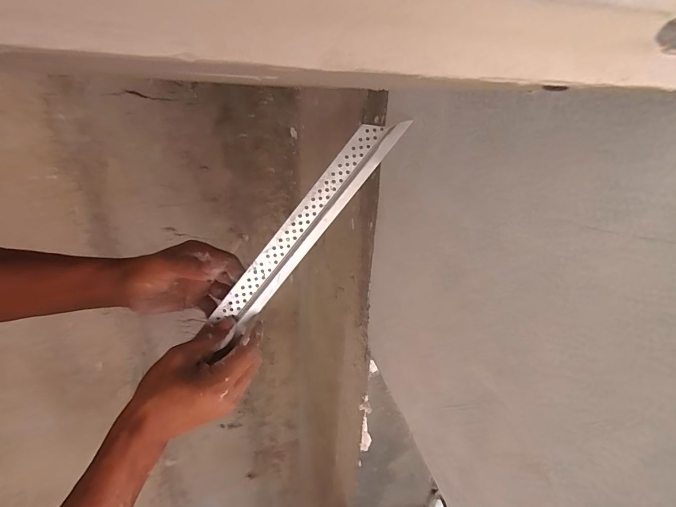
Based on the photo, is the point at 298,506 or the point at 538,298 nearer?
the point at 538,298

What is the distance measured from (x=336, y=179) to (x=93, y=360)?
3.999ft

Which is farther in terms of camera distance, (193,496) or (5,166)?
(193,496)

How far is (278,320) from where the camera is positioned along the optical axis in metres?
1.183

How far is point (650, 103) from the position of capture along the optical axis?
0.142 metres

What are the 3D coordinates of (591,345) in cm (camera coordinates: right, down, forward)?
(12.8, 4.6, 17.3)

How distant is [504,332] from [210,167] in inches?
36.41

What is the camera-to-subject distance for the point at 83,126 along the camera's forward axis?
847 millimetres

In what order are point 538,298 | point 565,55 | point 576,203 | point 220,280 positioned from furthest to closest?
point 220,280 → point 538,298 → point 576,203 → point 565,55

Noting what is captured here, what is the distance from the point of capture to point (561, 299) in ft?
0.611

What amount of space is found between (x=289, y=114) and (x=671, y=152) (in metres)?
0.907

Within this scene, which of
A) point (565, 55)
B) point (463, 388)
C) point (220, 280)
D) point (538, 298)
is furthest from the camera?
point (220, 280)

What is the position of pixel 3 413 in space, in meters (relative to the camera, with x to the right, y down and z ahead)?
(-1.101, 0.527, 1.119)

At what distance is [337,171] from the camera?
1.146ft

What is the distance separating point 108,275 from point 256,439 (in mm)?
1402

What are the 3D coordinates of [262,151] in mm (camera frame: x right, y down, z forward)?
(-215, -292, 975)

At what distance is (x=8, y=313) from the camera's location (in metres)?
0.353

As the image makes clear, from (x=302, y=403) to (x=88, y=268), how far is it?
1.238 m

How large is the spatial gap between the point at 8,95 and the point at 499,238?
1.110 m

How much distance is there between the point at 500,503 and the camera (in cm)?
24.6

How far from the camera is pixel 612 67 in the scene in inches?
3.66

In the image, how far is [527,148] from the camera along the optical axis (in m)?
0.201

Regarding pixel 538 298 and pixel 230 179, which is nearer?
pixel 538 298
